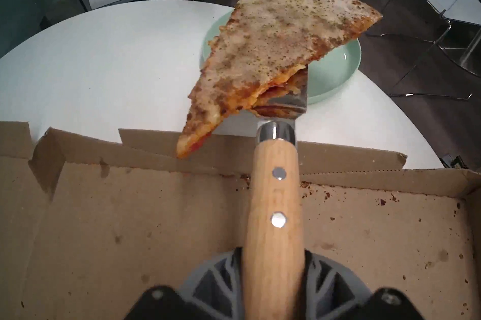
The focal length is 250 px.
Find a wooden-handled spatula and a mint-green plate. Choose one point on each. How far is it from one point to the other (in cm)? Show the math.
Wooden-handled spatula: pixel (274, 212), depth ≈ 11.0 cm
Mint-green plate: pixel (339, 64), depth ≈ 28.3 cm
Offset across the image ≈ 17.1 cm
Depth offset = 28.3 - 11.0 = 17.3 cm
Straight-line distance = √(offset across the image² + depth offset²) = √(17.1² + 17.3²) = 24.3 cm
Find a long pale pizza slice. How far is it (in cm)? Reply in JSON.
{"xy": [267, 40], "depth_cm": 15.4}
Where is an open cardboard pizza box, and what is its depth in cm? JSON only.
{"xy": [391, 239], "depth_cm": 20.3}
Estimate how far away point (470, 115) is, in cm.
125.5
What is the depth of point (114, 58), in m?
0.294
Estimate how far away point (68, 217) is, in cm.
20.4
